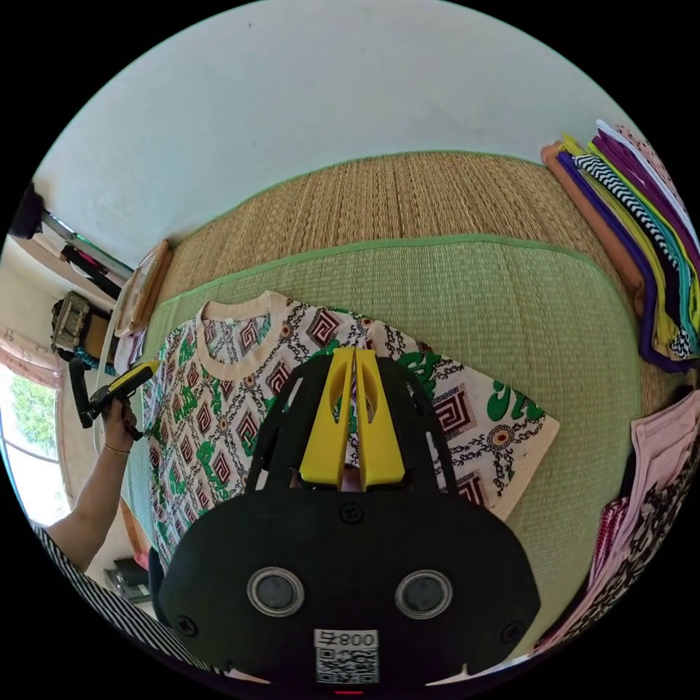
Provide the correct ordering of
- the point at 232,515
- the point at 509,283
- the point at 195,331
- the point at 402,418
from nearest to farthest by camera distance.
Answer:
1. the point at 232,515
2. the point at 402,418
3. the point at 509,283
4. the point at 195,331

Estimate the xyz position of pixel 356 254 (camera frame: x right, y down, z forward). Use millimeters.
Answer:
(5, -133, 246)

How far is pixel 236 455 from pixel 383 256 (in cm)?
32.0

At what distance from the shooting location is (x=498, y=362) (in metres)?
0.17

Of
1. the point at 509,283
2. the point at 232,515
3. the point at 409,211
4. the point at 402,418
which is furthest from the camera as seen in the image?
the point at 409,211

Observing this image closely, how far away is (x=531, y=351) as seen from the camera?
157 millimetres

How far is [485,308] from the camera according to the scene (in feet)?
0.60

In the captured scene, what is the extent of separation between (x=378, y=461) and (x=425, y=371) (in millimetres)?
138

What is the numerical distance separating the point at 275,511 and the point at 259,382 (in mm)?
224

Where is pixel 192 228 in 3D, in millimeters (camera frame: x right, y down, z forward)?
(-539, -430, 478)

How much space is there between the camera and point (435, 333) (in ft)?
0.63

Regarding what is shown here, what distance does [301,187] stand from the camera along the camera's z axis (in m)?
0.34

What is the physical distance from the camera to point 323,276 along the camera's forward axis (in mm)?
253

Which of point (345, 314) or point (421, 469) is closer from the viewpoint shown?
point (421, 469)

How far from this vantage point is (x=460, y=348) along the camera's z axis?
0.18 meters

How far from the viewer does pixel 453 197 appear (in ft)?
0.75

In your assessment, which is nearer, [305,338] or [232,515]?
[232,515]

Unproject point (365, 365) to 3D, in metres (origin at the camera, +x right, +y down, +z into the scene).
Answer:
(0.007, 0.005, 0.105)

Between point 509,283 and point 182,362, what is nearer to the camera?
point 509,283

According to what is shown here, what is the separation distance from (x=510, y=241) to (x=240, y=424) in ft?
1.39

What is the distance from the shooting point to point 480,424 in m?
0.16

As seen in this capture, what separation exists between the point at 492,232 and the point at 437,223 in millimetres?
75

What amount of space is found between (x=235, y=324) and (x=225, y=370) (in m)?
0.07
